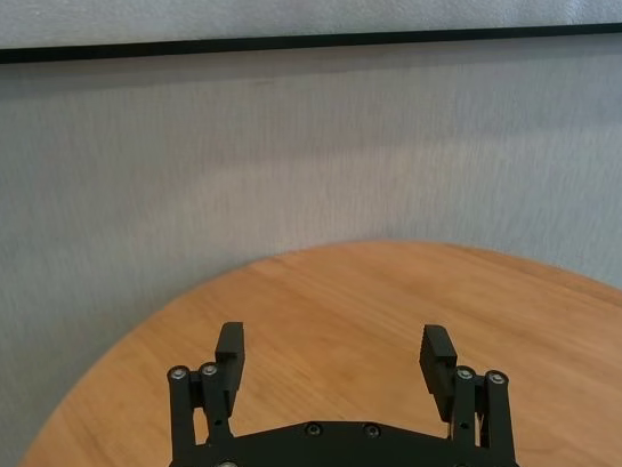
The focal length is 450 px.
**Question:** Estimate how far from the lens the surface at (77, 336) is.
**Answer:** 51.0 centimetres

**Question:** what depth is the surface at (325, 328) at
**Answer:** 42.9 centimetres

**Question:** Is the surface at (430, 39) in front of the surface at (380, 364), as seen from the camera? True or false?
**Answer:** false

